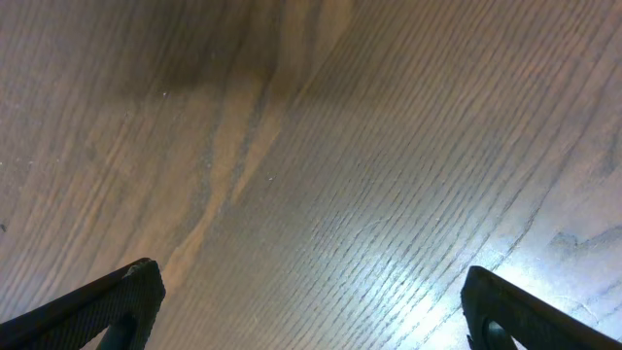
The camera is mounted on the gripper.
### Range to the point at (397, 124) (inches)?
About 7.7 in from the camera.

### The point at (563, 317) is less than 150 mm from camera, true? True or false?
true

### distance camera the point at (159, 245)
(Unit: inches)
The point at (159, 245) sits about 8.8 in away.

